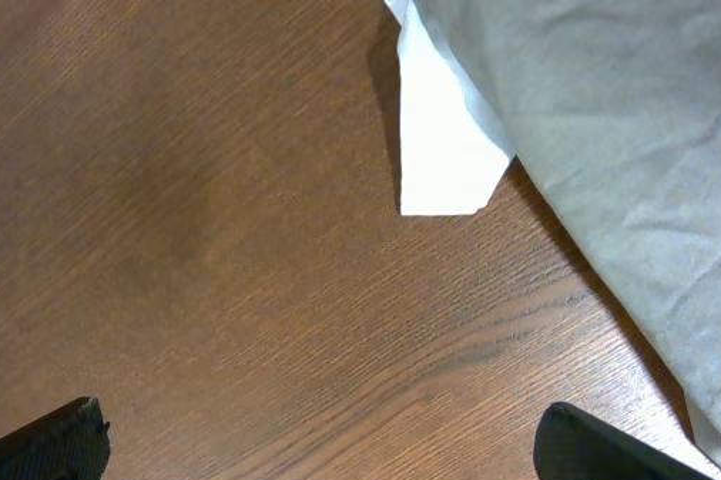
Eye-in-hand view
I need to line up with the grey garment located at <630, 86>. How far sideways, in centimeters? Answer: Right: 13.8 centimeters
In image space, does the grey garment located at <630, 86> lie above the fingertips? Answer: Yes
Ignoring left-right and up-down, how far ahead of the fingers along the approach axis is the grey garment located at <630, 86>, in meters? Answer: 0.147 meters
